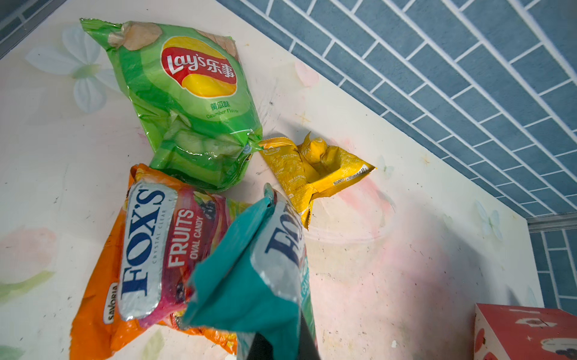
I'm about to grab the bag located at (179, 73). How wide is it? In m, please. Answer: Somewhere near 0.126m.
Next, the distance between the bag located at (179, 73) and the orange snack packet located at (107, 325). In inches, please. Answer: Somewhere around 7.7in.
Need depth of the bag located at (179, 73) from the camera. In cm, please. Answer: Estimated at 19.0cm.
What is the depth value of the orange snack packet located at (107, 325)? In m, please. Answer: Its depth is about 0.128m.
